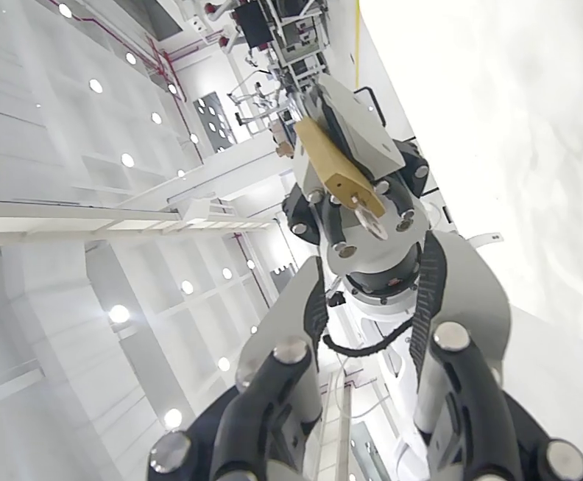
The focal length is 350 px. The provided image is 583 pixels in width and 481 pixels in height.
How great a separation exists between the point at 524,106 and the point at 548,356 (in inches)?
102.22

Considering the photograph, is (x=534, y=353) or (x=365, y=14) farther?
(x=534, y=353)

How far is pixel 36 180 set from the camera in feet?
11.939

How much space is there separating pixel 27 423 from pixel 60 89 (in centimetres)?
350.1

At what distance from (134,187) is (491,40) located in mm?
5215

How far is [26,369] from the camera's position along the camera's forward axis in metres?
3.021

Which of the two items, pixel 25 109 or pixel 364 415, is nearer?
pixel 25 109

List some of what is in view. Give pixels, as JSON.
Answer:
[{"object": "key", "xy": [369, 220]}, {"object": "padlock", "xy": [325, 166]}]

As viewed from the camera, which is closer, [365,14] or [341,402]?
[365,14]

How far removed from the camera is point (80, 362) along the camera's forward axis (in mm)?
3367

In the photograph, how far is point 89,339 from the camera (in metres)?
3.548

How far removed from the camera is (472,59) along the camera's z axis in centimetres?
33.9

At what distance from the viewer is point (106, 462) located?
3.174 meters

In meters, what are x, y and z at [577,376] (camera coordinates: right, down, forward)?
(1.772, 0.835, 1.833)

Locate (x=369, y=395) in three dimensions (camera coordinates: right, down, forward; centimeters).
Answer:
(145.3, 277.4, 599.1)

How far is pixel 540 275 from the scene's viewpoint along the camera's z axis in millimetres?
392

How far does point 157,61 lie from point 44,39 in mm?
2434

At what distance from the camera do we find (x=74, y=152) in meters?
4.279
